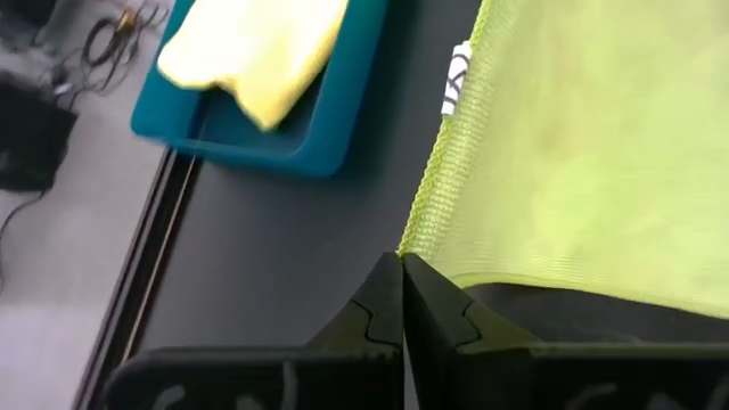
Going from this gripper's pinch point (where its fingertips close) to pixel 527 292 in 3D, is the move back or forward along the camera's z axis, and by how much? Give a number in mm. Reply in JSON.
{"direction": "forward", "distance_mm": 117}

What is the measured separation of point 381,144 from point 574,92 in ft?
0.451

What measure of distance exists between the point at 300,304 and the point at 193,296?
11.0cm

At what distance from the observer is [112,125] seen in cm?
188.3

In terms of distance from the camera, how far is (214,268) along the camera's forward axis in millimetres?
323

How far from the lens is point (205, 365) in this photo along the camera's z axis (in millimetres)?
35

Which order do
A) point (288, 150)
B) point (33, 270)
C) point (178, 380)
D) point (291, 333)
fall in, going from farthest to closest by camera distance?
1. point (33, 270)
2. point (288, 150)
3. point (291, 333)
4. point (178, 380)

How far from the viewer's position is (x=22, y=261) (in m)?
1.873

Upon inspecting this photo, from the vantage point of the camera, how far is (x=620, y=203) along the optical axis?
0.720ft

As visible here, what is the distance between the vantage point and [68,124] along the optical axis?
2.017 m

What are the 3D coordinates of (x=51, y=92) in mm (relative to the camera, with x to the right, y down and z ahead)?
(-1798, -659, 2074)

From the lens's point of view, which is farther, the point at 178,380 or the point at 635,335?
the point at 635,335

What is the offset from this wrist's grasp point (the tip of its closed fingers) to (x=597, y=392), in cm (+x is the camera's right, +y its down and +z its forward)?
(1.3, -0.1, -7.3)

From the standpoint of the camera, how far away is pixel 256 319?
0.293m

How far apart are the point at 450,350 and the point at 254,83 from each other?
279 mm

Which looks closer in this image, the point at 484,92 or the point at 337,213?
the point at 484,92

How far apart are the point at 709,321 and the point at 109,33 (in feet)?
9.000

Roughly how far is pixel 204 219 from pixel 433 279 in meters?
0.308

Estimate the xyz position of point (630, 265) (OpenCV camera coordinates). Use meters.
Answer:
(0.150, 0.033, 0.209)

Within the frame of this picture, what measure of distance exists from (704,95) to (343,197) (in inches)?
9.46

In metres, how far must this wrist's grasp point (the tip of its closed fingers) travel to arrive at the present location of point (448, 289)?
0.030

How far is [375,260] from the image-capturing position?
0.886 ft

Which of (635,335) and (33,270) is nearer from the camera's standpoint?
(635,335)

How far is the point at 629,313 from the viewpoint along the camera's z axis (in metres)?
0.205

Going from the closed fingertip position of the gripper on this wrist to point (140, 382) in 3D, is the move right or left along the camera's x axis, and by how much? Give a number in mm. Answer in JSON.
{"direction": "left", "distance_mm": 32}

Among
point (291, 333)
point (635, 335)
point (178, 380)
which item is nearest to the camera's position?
point (178, 380)

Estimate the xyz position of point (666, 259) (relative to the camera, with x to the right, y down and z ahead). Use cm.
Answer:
(16.7, 2.8, 20.4)
